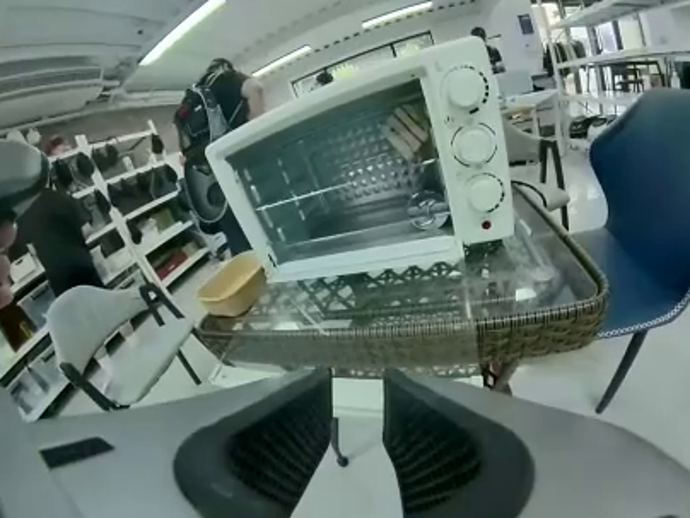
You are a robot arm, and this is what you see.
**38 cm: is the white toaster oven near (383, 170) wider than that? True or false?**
False.

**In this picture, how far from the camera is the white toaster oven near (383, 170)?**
Approx. 57.2 cm.

